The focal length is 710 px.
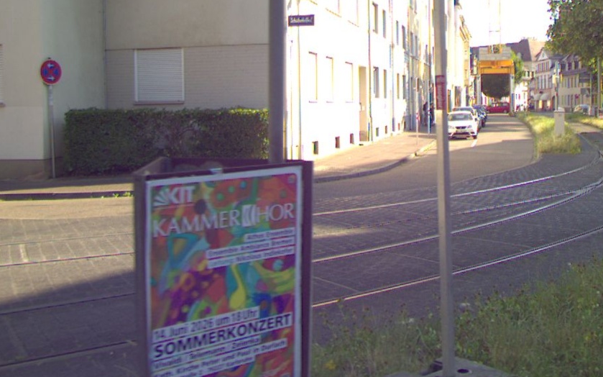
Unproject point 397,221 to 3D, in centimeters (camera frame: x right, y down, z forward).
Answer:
(142, 47, 1055)

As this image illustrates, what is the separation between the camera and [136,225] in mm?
10835

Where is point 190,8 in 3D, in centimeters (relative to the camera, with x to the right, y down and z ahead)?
(-301, -468, 1917)

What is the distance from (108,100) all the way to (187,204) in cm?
800

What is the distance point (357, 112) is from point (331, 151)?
4780 mm

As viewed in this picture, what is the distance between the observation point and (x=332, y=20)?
2418cm

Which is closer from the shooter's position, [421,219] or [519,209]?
[421,219]

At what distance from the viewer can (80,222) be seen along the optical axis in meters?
11.2

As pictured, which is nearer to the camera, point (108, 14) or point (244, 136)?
point (244, 136)

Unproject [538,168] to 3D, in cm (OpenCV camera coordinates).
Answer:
(604, -47, 1784)

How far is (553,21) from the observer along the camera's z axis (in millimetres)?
54961

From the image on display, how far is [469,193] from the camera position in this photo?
13659mm

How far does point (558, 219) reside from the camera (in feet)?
34.3

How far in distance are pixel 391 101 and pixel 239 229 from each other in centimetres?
2932

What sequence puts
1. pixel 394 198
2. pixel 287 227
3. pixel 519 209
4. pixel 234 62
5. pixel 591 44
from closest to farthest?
pixel 287 227
pixel 519 209
pixel 394 198
pixel 234 62
pixel 591 44

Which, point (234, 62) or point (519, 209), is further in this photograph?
point (234, 62)

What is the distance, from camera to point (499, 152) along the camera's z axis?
2511 centimetres

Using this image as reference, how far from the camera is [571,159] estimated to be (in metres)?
20.2

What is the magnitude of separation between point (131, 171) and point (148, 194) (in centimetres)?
306

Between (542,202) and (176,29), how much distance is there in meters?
11.3

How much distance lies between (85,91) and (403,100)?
25.6 meters

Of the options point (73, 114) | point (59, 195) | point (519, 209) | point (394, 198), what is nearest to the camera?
point (519, 209)

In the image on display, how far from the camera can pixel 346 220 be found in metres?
10.9
